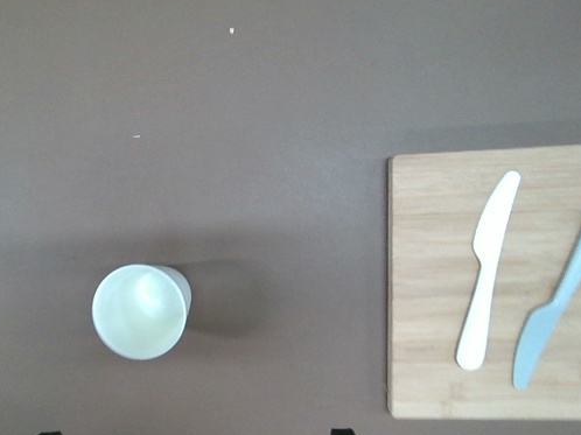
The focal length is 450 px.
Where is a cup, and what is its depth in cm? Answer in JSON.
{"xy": [142, 300], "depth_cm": 43.0}
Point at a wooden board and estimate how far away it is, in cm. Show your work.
Pixel: (440, 191)
Opposite edges: (492, 151), (492, 418)
Apparent size = 418 - 151 = 267 px
Real size ≈ 23.6 cm
Distance = focal length · real size / apparent size = 450 · 23.6 / 267 = 39.8 cm
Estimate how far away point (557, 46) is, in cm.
37.3
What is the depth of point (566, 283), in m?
0.380
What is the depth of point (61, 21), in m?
0.414
